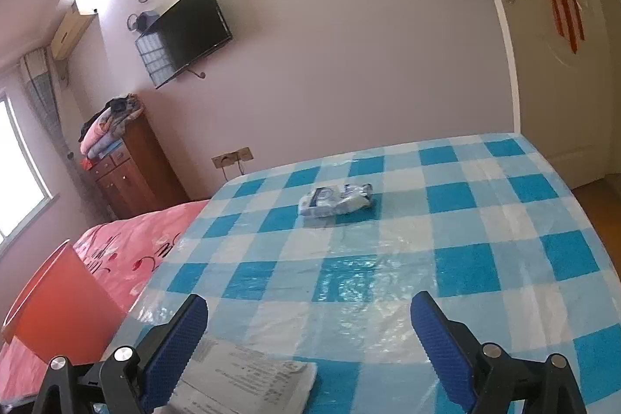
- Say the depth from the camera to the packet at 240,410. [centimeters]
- Approximately 14.7 centimeters
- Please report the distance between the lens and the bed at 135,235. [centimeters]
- Approximately 81.8 centimeters
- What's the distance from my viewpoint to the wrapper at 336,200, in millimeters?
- Approximately 323 millimeters
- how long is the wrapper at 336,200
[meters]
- Approximately 0.095 meters
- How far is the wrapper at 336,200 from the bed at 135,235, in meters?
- Approximately 0.837 meters
